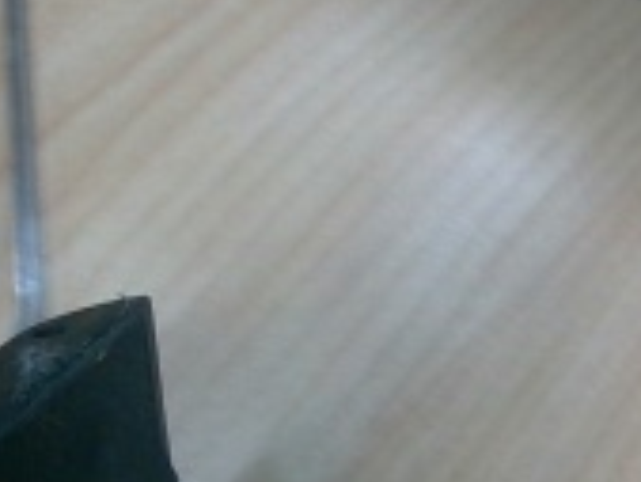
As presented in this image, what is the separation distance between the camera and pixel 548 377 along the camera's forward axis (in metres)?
0.111

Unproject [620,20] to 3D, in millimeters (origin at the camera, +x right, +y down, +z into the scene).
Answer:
(53, -40, 143)

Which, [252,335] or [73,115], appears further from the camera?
[73,115]

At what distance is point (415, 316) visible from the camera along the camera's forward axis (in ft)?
0.390

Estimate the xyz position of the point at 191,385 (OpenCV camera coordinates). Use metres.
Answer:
(-0.017, 0.020, 0.118)

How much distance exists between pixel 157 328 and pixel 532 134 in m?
0.065

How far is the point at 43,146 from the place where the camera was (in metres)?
0.143

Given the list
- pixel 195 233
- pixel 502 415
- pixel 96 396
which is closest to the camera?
pixel 96 396

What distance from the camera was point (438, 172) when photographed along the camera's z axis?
131 millimetres

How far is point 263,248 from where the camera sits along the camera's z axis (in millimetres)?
128

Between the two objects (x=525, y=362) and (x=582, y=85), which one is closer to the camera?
(x=525, y=362)

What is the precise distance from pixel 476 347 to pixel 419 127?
0.040 metres

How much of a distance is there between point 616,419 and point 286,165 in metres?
0.065

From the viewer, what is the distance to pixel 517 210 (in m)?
0.126

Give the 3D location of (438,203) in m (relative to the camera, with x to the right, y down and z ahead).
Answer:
(0.019, -0.006, 0.128)

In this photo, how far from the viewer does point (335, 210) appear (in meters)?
0.130

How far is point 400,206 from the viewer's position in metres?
0.129

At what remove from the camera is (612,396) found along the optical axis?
4.27 inches

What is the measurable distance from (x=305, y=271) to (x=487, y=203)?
0.098 ft

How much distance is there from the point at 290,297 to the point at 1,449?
60 mm

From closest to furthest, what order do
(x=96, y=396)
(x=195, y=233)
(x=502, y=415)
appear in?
1. (x=96, y=396)
2. (x=502, y=415)
3. (x=195, y=233)

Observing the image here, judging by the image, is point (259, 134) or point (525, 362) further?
point (259, 134)

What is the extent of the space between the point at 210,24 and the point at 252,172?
0.033 metres
